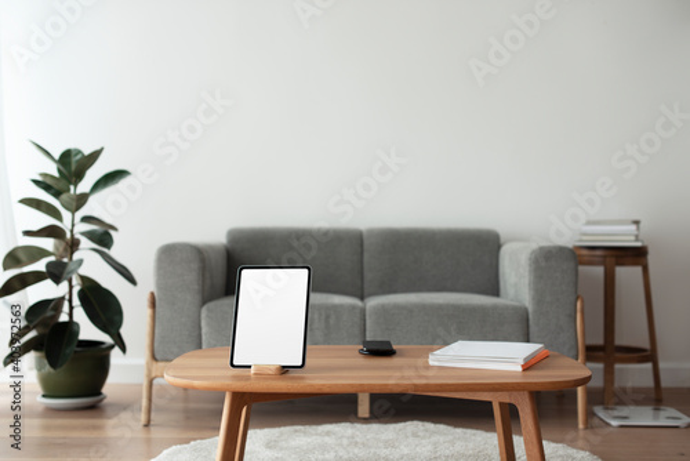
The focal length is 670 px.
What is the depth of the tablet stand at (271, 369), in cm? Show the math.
Edges: (250, 369), (287, 370)
Real size parallel to the image plane ≈ 7.6 cm
Apparent size = √((287 - 250)² + (370 - 369)²) = 37 px
Distance = focal length · real size / apparent size = 670 · 7.6 / 37 = 137.6 cm
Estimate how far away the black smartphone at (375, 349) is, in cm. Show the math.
Edges: (359, 350), (395, 351)
Real size parallel to the image plane ≈ 8.8 cm
Apparent size = √((395 - 359)² + (351 - 350)²) = 36 px
Distance = focal length · real size / apparent size = 670 · 8.8 / 36 = 163.8 cm
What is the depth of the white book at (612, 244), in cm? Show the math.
Edges: (573, 244), (643, 243)
Real size parallel to the image plane ≈ 30.9 cm
Apparent size = √((643 - 573)² + (244 - 243)²) = 70 px
Distance = focal length · real size / apparent size = 670 · 30.9 / 70 = 295.8 cm
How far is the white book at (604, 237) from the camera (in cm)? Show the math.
Edges: (578, 237), (638, 237)
Real size parallel to the image plane ≈ 26.7 cm
Apparent size = 638 - 578 = 60 px
Distance = focal length · real size / apparent size = 670 · 26.7 / 60 = 298.1 cm
